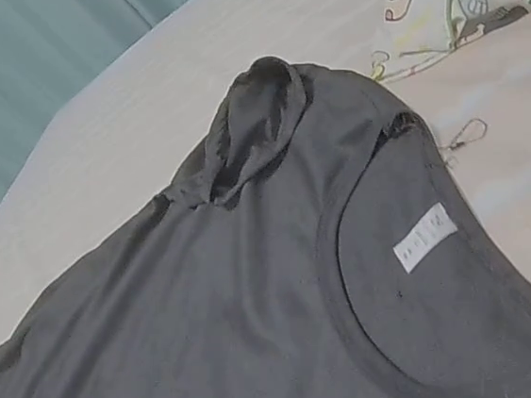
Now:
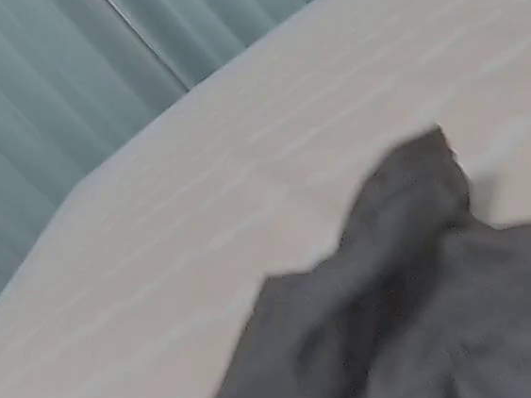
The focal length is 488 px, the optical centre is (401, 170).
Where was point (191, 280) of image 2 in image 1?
[166, 128]
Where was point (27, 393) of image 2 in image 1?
[59, 217]
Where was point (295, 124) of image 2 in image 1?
[227, 43]
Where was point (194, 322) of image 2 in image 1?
[168, 142]
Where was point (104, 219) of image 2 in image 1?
[96, 121]
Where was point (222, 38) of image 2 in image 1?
out of view
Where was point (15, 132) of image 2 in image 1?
out of view
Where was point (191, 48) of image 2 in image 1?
out of view
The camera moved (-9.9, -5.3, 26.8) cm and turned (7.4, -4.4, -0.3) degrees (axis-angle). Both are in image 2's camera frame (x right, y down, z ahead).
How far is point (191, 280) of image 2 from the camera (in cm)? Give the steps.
In image 1: (166, 128)
Lens distortion: too large to triangulate
Depth by eye ≈ 30.7 cm
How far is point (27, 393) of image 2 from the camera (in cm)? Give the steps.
In image 1: (59, 217)
Lens distortion: too large to triangulate
Depth by eye ≈ 33.3 cm
